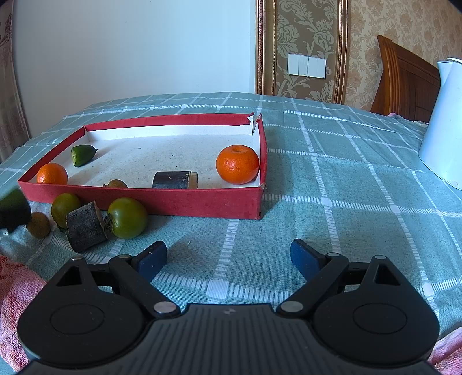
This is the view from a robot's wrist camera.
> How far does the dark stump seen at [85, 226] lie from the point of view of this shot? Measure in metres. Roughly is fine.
0.14 metres
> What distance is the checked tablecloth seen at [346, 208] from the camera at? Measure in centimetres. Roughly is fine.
20 centimetres
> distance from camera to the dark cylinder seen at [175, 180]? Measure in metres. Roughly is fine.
0.18 metres
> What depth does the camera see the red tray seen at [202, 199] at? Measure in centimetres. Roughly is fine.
17 centimetres
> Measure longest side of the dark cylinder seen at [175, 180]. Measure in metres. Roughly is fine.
0.04 metres
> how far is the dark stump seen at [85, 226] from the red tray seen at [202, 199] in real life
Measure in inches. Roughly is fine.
4 inches
